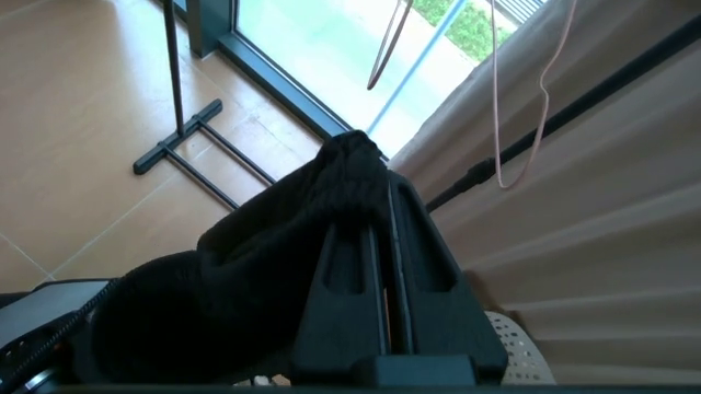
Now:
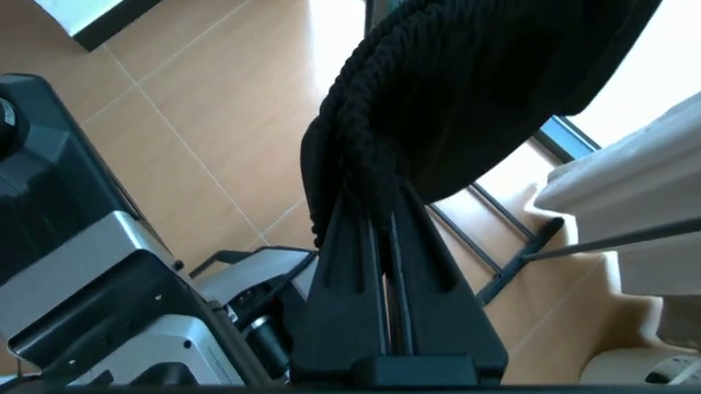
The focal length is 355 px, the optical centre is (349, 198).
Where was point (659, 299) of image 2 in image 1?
hidden
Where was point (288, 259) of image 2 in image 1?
[81, 293]
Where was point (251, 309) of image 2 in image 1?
[23, 364]
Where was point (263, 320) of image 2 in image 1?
[44, 375]
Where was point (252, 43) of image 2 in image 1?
[38, 52]
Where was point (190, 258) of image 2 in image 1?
out of view
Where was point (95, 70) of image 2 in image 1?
out of view
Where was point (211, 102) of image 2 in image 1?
out of view
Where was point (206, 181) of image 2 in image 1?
out of view
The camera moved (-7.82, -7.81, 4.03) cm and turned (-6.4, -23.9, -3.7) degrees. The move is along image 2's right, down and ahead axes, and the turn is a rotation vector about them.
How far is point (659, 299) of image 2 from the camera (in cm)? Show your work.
Match in image 1: hidden, so can't triangulate
Depth ≈ 112.6 cm
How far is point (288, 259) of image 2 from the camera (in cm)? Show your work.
Match in image 1: (81, 293)
Lens distortion: small
With the camera's turn undone = (81, 293) rotated by (6.4, 23.9, 3.7) degrees = (266, 228)
Parallax in y = 228 - 259 = -31 px
Pixels from centre = 228 - 198 = 30 px
Depth = (focal length * move down - pixels from centre * move ahead) / parallax = (355 * (-7.81) - 30 * 4.03) / (-31) = (-2772.55 - 120.9) / (-31) = -2893.45 / (-31) = 93.3 cm
